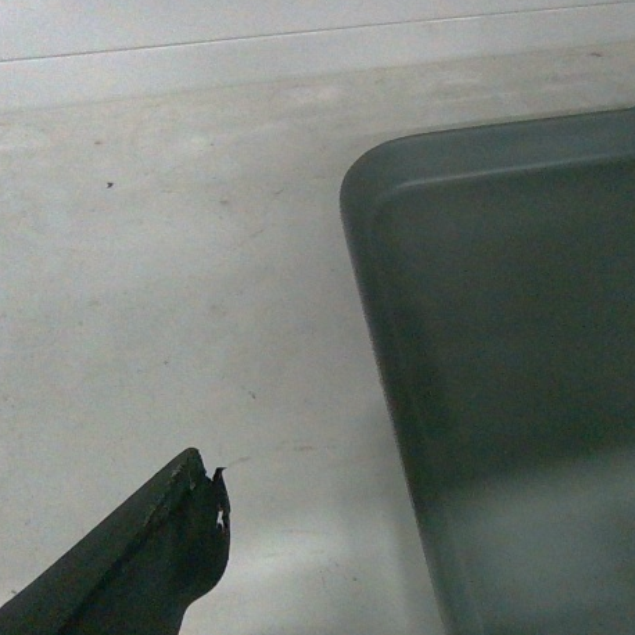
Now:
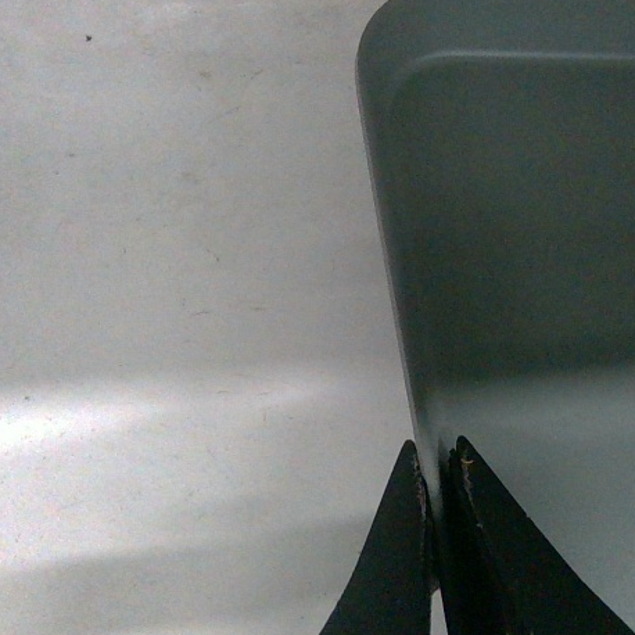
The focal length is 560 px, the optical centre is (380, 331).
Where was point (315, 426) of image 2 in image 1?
[385, 587]
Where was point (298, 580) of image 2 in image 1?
out of view
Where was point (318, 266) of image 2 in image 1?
[365, 389]
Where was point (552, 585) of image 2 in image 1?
on the gripper
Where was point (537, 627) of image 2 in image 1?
on the gripper
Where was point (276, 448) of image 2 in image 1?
[341, 621]
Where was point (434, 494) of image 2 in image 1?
on the gripper
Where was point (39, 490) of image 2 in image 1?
out of view
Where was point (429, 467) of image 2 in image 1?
on the gripper
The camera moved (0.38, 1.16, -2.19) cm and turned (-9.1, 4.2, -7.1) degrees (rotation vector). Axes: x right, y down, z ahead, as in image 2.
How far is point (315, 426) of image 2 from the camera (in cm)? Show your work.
Match in image 1: (385, 587)
Lens distortion: small
Corrected for the turn = (385, 587) rotated by (9.1, -4.2, 7.1) degrees = (320, 483)
Disparity in y = 483 - 426 = 57 px
Pixels from centre = 483 - 331 = 152 px
Depth = (focal length · move down - pixels from centre · move ahead) / disparity = (560 · 1.16 - 152 · (-2.19)) / 57 = (649.6 - (-332.88)) / 57 = 982.48 / 57 = 17.2 cm
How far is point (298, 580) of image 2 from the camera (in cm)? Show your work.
Match in image 1: out of view, so can't triangulate
Depth by eye ≈ 14.8 cm
